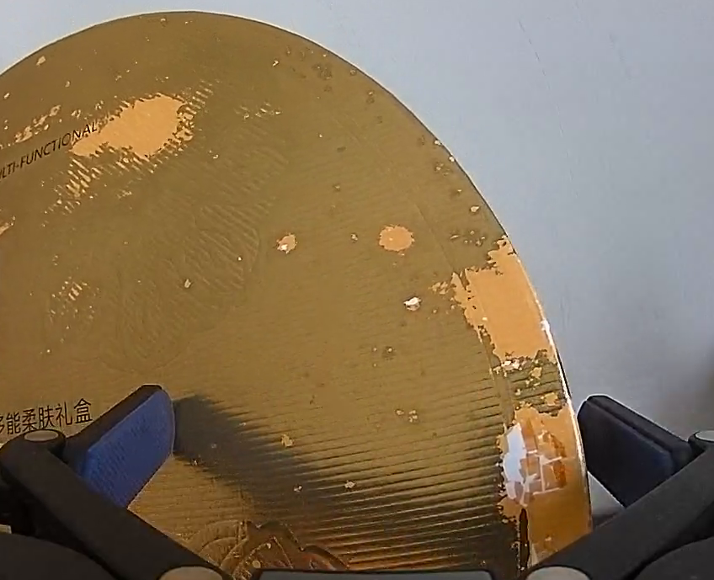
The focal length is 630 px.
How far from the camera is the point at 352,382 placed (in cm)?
13.2

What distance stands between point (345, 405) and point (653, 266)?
0.408m

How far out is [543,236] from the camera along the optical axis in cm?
47.9

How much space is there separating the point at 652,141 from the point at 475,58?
15.2 centimetres

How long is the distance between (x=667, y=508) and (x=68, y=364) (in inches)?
5.93

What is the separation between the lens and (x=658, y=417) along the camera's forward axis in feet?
1.620

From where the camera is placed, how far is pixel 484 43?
445mm

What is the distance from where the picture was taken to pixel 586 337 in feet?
1.618

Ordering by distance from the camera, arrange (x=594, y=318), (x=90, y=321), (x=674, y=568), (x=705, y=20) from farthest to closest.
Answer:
(x=594, y=318)
(x=705, y=20)
(x=90, y=321)
(x=674, y=568)

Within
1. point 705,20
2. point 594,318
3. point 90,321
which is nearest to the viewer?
point 90,321

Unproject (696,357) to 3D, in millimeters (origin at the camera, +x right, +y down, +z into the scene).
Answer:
(284, 61, 470)

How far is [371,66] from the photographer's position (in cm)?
47.4

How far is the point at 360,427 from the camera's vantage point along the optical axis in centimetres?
12.8

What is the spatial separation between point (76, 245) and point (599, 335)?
428mm

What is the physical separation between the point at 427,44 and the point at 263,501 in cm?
41.0

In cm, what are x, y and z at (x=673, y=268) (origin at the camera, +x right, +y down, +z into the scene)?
(25.2, -1.4, 45.6)

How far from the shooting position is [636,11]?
0.403 metres

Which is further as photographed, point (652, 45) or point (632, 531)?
point (652, 45)

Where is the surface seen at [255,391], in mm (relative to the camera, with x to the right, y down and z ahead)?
(-23, 23, 140)

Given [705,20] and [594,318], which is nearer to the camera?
[705,20]

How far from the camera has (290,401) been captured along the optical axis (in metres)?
0.136

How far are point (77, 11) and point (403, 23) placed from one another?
323 millimetres
